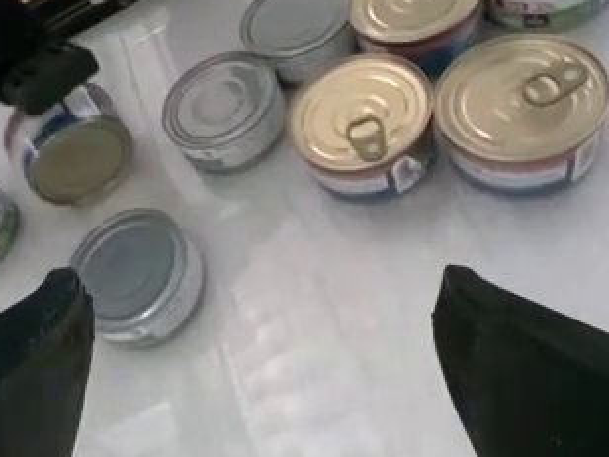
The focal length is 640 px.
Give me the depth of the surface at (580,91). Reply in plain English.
Relative to the camera, the surface at (580,91) sits at a depth of 36.1 centimeters.
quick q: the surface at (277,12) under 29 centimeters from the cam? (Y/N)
N
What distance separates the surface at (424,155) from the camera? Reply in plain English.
The camera is separated from the surface at (424,155) by 38.5 centimeters.
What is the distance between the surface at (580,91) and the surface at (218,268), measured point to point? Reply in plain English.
The estimated distance from the surface at (218,268) to the surface at (580,91) is 23.2 centimeters.
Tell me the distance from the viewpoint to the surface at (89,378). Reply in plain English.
The range from the camera to the surface at (89,378) is 40.5 centimeters.
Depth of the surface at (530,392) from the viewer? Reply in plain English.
In camera coordinates, the surface at (530,392) has a depth of 8.5 centimeters.
